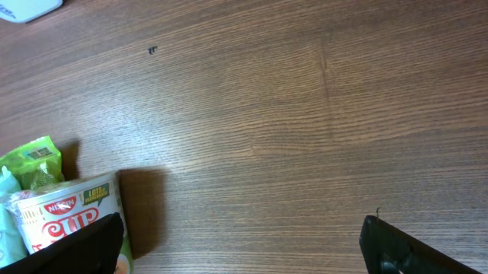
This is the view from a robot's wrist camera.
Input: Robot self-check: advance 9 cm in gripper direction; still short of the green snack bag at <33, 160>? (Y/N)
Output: Y
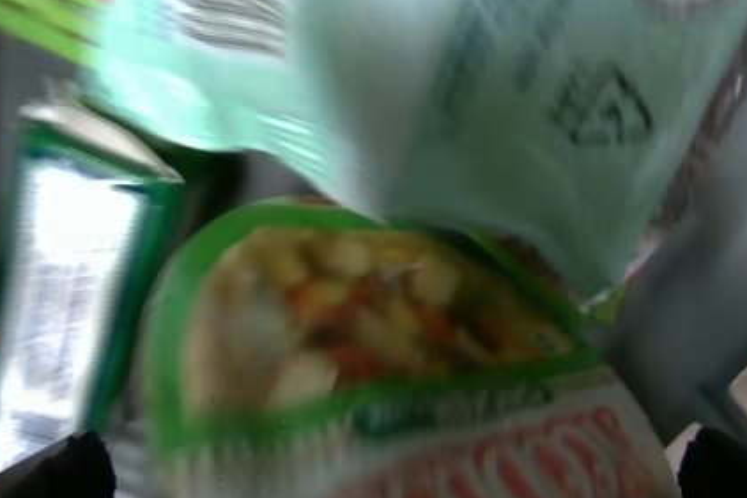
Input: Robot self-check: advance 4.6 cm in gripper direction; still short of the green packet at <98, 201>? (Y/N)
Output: N
